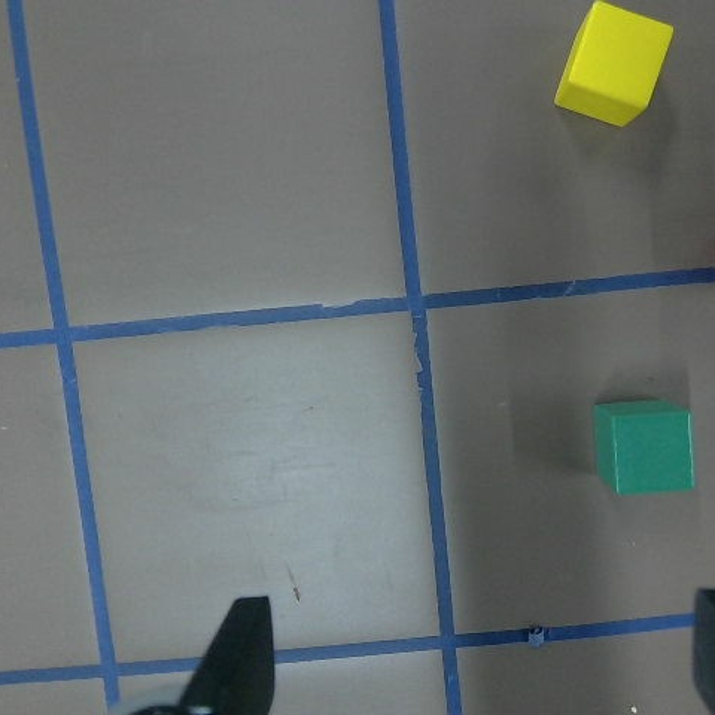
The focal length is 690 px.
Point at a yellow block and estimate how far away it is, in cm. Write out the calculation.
Location: (620, 45)
Opposite edges: (572, 51), (655, 79)
Size in the image = √((655 - 572)² + (79 - 51)²) = 88 px
Real size ≈ 5.1 cm
Depth = focal length · real size / size in the image = 690 · 5.1 / 88 = 40.0 cm
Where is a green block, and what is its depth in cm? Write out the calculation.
Location: (644, 435)
Opposite edges: (596, 449), (691, 443)
Size in the image = √((691 - 596)² + (449 - 443)²) = 95 px
Real size ≈ 6.0 cm
Depth = focal length · real size / size in the image = 690 · 6.0 / 95 = 43.6 cm
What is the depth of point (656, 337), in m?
0.464
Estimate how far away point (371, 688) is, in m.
0.489
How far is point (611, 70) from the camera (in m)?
0.402
